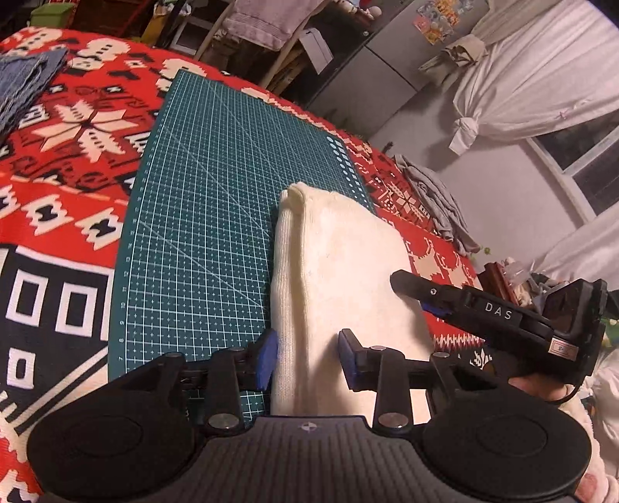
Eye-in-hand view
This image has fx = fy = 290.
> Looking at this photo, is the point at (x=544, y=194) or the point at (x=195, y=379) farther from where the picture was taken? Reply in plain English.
I think the point at (x=544, y=194).
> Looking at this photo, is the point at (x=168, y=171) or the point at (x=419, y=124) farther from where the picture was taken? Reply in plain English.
I think the point at (x=419, y=124).
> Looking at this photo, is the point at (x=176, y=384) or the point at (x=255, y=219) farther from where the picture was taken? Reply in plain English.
I think the point at (x=255, y=219).
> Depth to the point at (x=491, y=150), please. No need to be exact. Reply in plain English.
Roughly 118 centimetres.
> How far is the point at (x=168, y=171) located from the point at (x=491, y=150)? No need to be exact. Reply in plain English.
153 centimetres or so.
